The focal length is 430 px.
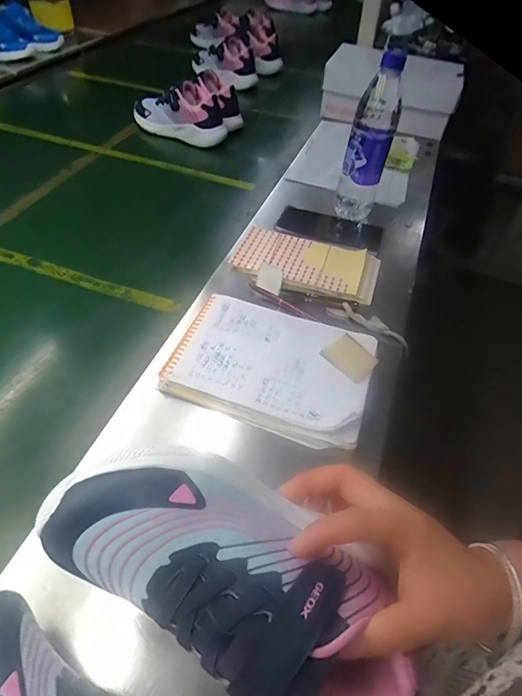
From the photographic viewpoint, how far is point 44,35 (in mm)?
1100

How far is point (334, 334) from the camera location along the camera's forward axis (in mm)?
508

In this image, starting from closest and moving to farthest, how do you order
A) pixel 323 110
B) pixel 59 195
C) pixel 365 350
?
pixel 365 350 → pixel 59 195 → pixel 323 110

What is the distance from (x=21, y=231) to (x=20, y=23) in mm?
580

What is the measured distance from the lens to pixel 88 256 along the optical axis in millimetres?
929

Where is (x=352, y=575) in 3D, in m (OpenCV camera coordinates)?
(0.052, 0.130, 0.248)

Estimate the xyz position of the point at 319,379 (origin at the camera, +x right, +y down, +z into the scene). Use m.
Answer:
(0.063, 0.034, 0.466)

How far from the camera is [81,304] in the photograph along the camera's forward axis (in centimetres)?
57.3

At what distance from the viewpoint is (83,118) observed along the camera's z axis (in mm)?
1223

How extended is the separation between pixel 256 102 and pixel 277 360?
0.85 m

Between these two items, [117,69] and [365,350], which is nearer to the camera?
[365,350]

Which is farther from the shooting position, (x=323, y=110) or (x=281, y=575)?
(x=323, y=110)

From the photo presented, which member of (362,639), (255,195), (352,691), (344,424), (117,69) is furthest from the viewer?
(117,69)

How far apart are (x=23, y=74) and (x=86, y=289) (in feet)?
2.56

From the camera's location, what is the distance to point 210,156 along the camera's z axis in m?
0.87

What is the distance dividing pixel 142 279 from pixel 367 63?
57.8 cm

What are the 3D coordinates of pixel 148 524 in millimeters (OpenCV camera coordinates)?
(-58, 91, 224)

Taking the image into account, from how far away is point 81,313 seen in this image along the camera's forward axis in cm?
56.0

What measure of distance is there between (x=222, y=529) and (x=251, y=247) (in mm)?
453

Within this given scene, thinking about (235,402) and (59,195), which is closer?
(235,402)

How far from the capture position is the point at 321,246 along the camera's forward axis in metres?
0.62

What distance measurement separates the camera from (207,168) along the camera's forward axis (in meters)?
0.88

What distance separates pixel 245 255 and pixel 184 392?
9.56 inches
